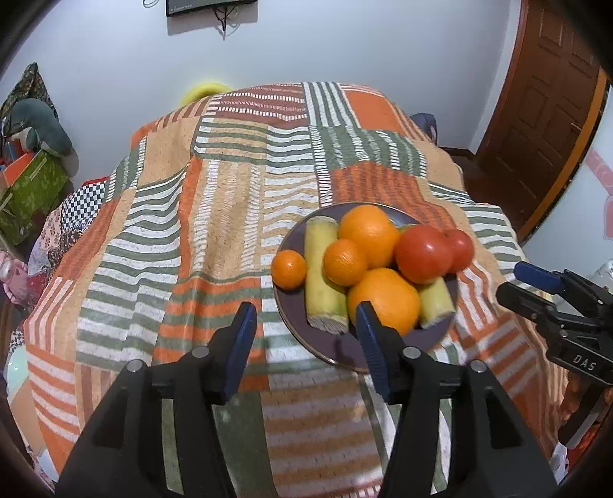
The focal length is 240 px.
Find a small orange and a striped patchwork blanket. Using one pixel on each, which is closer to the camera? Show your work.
Small orange: pixel (288, 268), depth ≈ 19.8 cm
Striped patchwork blanket: pixel (177, 239), depth ≈ 25.2 cm
Comparison: 19.8 < 25.2
Closer to the camera: small orange
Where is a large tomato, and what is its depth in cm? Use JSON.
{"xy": [422, 251], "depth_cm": 16.5}
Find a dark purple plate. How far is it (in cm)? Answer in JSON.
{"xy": [337, 350], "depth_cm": 18.4}
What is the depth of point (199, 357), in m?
0.073
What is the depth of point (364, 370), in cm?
17.0
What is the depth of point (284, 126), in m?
0.394
